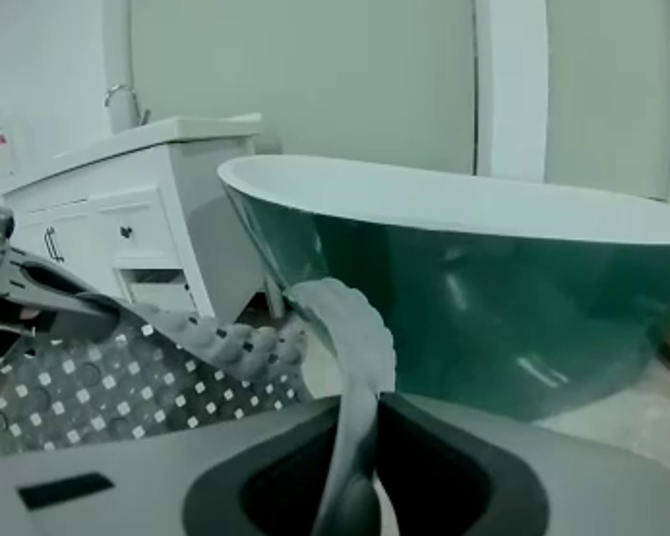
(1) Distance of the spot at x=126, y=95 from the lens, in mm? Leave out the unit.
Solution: 1161
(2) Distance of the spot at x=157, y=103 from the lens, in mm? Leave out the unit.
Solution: 1209
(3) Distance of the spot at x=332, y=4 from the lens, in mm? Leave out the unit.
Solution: 905
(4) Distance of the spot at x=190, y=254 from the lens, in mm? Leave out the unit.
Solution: 739
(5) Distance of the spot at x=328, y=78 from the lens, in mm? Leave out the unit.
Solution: 1040
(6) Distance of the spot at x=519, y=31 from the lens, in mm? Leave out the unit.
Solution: 694
